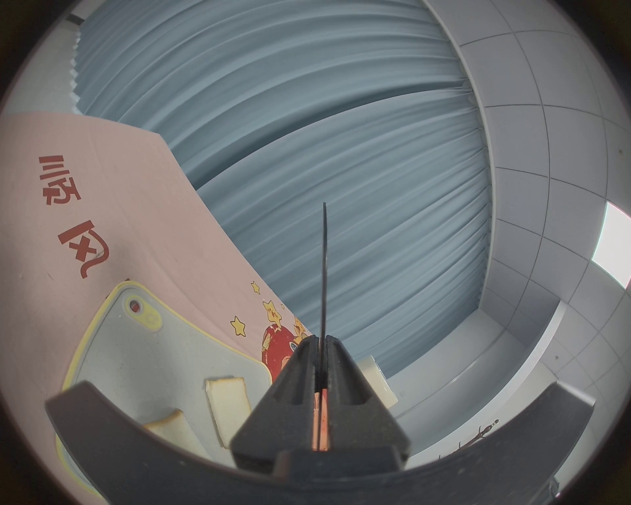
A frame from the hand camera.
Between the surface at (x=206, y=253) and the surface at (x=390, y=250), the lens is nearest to the surface at (x=206, y=253).
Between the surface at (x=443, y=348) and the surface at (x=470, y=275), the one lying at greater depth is the surface at (x=443, y=348).
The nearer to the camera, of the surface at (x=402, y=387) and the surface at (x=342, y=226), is the surface at (x=342, y=226).
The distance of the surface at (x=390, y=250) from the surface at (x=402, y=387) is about 2.33 m.
